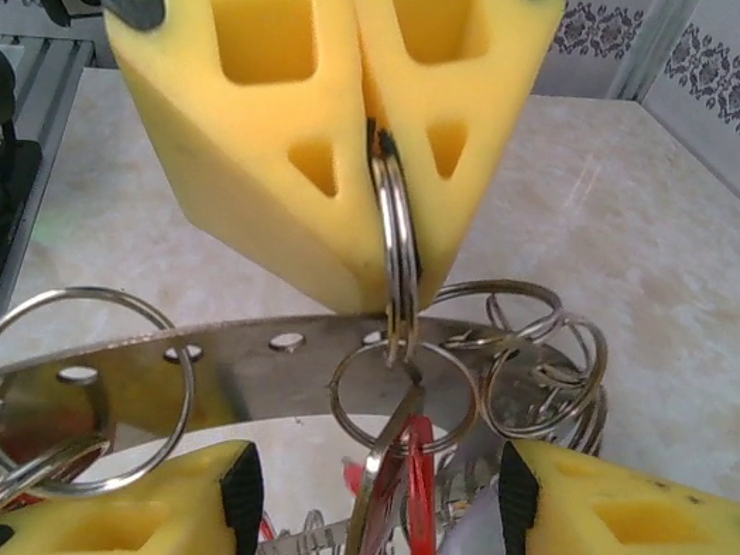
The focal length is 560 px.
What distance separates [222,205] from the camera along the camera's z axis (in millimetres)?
69

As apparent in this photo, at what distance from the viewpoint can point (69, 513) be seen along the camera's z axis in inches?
2.73

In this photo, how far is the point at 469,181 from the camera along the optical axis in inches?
2.38

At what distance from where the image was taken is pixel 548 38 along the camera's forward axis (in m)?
0.064

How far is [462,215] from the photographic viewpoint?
0.061m

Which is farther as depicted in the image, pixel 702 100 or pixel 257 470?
pixel 702 100

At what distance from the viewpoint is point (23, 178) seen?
17.19 inches

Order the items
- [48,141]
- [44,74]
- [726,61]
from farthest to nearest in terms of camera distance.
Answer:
[726,61] > [44,74] > [48,141]

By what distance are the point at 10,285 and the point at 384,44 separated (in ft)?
1.300

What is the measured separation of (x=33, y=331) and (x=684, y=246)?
1.818 ft

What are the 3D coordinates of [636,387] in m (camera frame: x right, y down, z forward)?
(0.192, 0.080, 0.399)

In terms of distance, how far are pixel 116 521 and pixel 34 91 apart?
0.586 metres

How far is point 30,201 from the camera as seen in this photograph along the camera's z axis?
0.429 m

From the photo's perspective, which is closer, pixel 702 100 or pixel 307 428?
pixel 307 428

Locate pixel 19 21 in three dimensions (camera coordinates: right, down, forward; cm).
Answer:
(-38.0, -27.6, 59.1)

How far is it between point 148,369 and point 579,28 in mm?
814

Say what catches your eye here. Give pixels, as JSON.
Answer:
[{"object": "small steel split ring", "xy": [393, 232]}, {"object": "keyring", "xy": [191, 389]}, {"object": "keys", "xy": [386, 493]}]

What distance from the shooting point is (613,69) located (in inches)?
31.37
